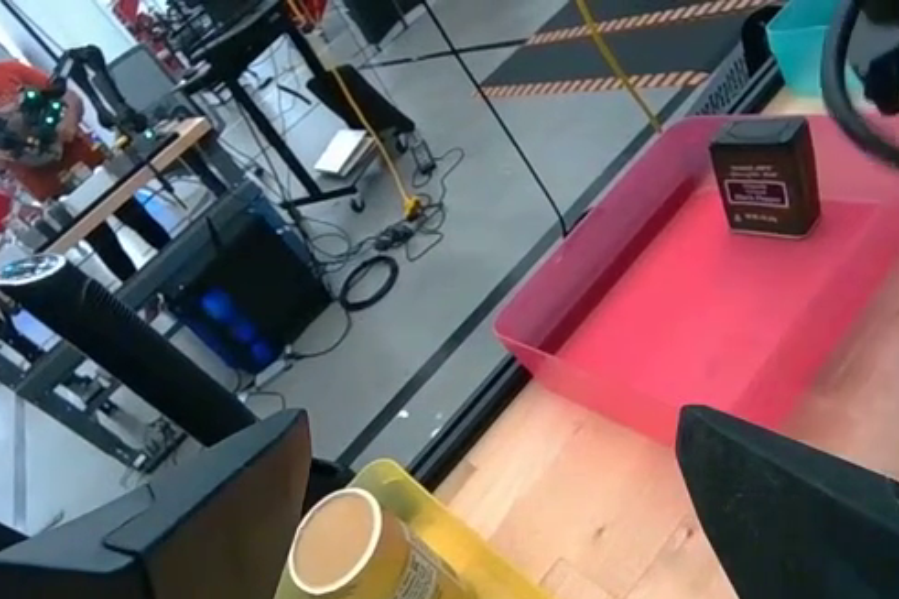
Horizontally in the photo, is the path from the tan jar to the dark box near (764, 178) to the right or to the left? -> right
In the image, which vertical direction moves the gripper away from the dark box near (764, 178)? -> down
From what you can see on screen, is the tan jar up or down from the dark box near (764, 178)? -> down
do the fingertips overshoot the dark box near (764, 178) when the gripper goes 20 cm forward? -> nope
